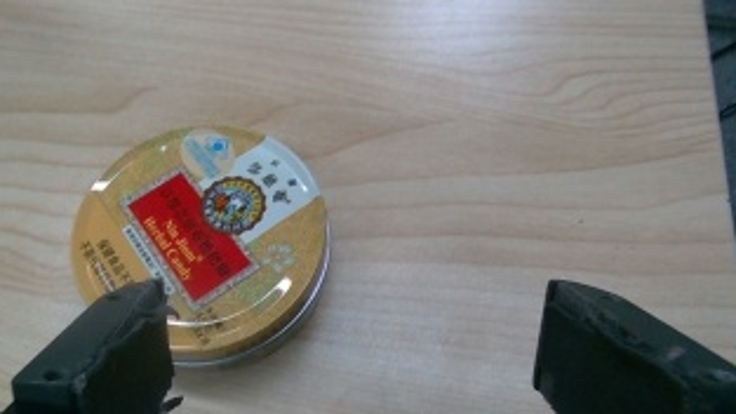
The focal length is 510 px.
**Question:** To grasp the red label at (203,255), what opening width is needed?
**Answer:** 1.4 cm

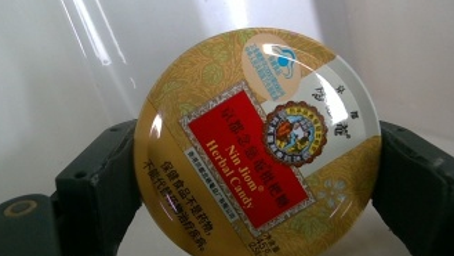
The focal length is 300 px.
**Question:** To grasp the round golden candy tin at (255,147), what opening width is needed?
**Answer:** 6.8 cm

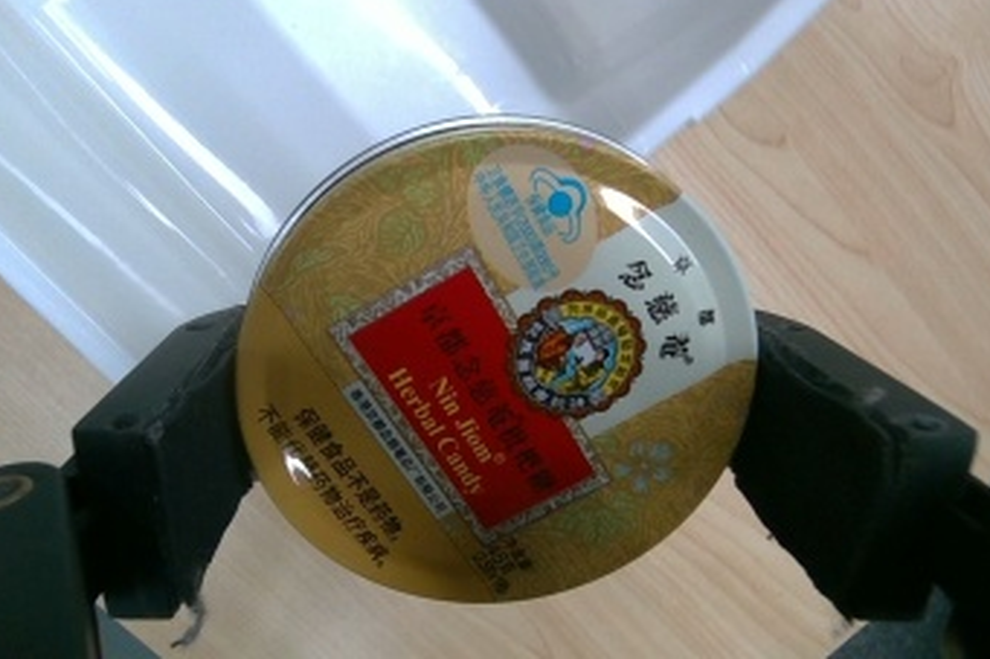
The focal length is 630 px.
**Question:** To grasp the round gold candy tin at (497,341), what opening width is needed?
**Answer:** 6.6 cm

